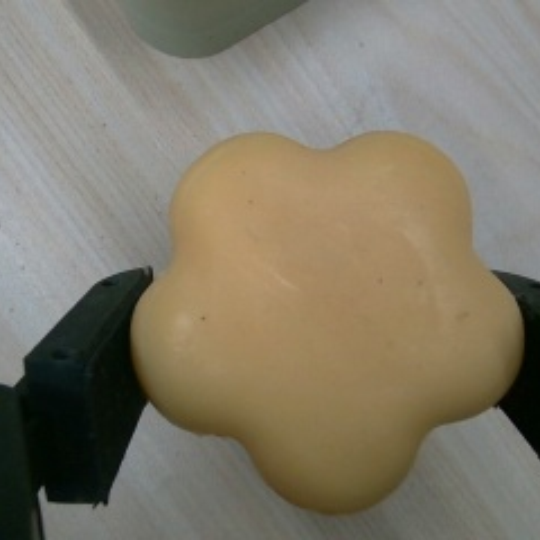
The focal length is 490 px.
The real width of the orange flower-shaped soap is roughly 0.06m.
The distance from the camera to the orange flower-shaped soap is 0.07m.
